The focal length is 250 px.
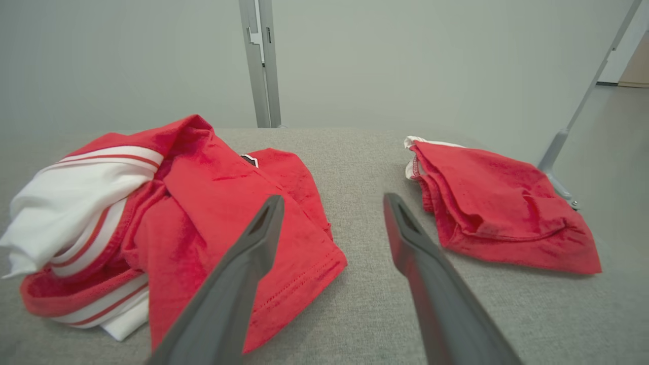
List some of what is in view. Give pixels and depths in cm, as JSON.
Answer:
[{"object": "folded garment", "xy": [496, 203], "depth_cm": 22.3}]

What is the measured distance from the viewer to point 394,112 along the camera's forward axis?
777 millimetres

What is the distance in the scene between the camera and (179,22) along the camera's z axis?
1.998 feet

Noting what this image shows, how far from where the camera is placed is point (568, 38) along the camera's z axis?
65.4 centimetres

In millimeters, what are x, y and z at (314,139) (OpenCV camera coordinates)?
(-13, -69, 409)

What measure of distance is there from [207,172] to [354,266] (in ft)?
0.50

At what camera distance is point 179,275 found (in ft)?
0.48

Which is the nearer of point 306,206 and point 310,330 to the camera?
point 310,330

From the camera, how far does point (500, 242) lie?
0.21 metres

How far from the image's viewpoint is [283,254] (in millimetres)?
174

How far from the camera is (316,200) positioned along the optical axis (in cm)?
24.3

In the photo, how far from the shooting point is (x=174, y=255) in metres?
0.15

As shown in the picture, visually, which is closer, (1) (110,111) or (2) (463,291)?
(2) (463,291)

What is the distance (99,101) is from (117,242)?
782mm

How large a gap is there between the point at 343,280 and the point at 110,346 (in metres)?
0.17

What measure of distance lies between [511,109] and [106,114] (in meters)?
1.23

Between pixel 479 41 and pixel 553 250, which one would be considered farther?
pixel 479 41

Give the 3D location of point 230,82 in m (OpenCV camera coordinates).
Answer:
(-0.255, -0.278, 0.698)
